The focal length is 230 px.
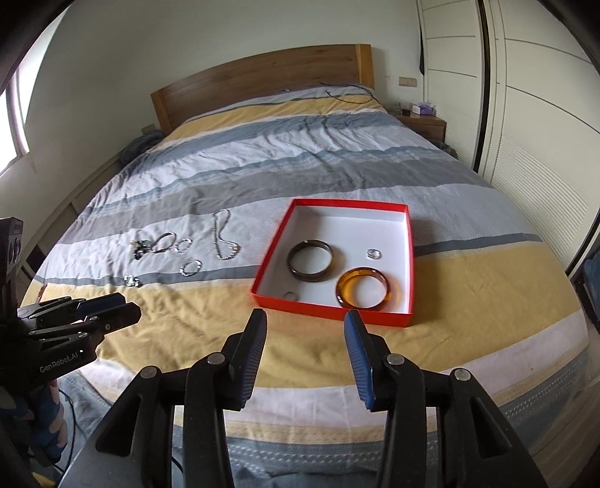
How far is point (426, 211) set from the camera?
1.294ft

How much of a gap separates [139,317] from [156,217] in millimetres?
486

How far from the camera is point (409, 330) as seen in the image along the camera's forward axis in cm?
25.4

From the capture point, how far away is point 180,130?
1.298 metres

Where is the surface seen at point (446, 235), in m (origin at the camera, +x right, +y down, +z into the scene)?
(0.243, -0.035, 0.345)

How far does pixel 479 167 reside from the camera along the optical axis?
112.0 cm

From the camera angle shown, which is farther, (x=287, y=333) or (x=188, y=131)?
(x=188, y=131)

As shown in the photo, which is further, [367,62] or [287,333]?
[367,62]

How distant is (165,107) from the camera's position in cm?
144.3

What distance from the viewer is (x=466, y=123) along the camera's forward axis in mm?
1086

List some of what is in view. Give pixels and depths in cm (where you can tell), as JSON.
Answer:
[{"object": "amber bangle", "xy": [362, 288]}, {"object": "wooden headboard", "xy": [263, 90], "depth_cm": 145.5}, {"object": "silver chain", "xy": [222, 243]}, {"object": "red box", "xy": [330, 310], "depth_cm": 27.0}, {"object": "dark bangle", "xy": [310, 259]}, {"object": "small ring", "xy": [373, 253]}]

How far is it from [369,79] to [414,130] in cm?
54.5

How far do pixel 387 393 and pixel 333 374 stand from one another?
0.625ft

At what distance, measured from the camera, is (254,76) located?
136.8 cm

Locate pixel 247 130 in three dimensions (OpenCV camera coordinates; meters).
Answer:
(-0.304, -0.659, 1.060)

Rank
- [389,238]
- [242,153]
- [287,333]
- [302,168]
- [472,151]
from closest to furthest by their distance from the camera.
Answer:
[287,333], [389,238], [302,168], [242,153], [472,151]

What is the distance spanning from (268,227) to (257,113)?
3.901 ft

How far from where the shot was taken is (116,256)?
44.7cm
